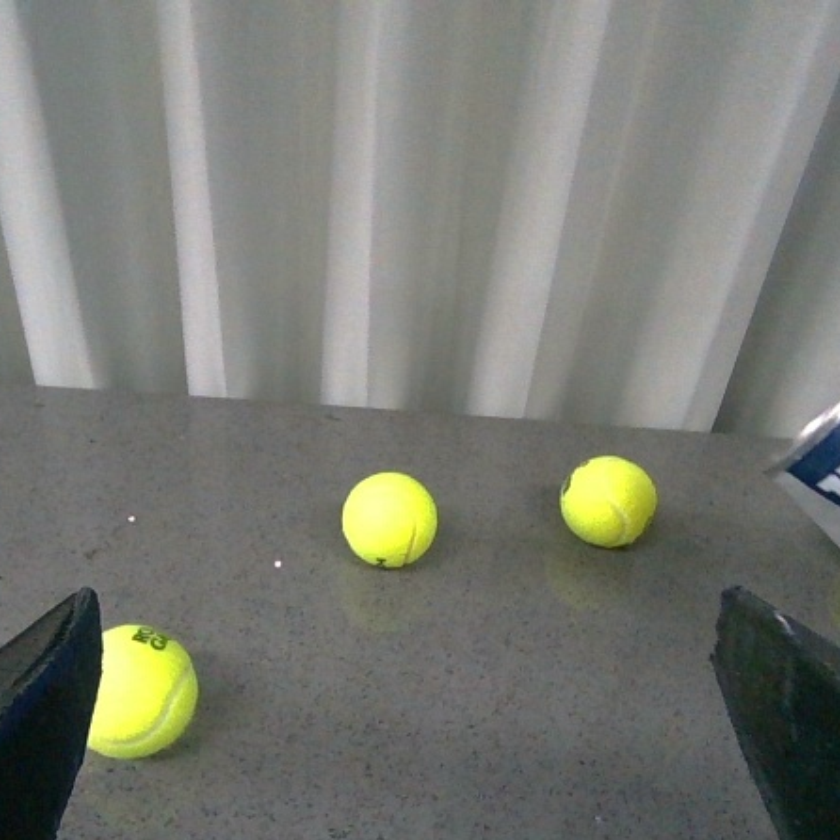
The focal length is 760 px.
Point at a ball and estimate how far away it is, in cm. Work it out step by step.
Pixel: (147, 695)
Endpoints: (137, 757), (155, 630)
Apparent size = √((155 - 137)² + (757 - 630)²) = 128 px
Physical size ≈ 6.2 cm
Depth = focal length · physical size / apparent size = 760 · 6.2 / 128 = 36.8 cm
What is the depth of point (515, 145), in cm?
61.9
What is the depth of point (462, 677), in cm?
45.5
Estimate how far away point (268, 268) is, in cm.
69.2
